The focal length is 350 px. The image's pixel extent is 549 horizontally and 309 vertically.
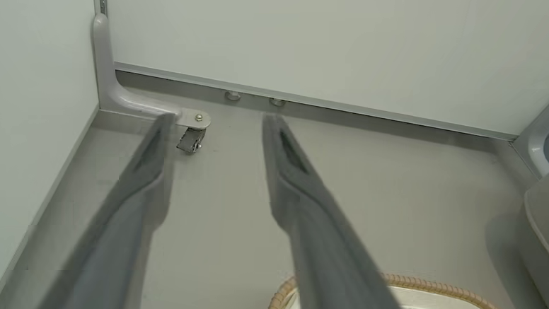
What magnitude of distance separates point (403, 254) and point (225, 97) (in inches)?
18.42

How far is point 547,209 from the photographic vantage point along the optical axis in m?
0.609

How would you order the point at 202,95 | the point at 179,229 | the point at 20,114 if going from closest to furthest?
the point at 20,114 < the point at 179,229 < the point at 202,95

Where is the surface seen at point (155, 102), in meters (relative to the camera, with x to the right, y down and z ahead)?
(-0.213, -0.093, 0.598)

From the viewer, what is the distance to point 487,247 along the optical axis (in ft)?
2.373

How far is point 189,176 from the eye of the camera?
0.630 metres

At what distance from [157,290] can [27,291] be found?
174mm

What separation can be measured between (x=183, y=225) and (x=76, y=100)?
0.261 meters

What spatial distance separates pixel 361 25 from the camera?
634mm

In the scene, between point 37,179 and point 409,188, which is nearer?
point 37,179

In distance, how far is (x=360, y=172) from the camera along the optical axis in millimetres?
761

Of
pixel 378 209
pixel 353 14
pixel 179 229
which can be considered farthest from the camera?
pixel 378 209

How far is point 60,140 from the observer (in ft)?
1.449

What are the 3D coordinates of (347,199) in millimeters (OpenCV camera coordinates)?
(135, 82, 702)

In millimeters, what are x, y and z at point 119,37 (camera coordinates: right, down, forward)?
(-296, -225, 612)

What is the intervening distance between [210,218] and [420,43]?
496 millimetres

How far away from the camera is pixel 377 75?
28.34 inches

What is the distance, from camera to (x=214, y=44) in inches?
25.25

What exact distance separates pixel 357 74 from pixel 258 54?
20.4 cm

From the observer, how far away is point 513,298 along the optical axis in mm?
664

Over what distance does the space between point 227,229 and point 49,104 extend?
1.107 feet

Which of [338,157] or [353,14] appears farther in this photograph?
[338,157]

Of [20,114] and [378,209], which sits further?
[378,209]
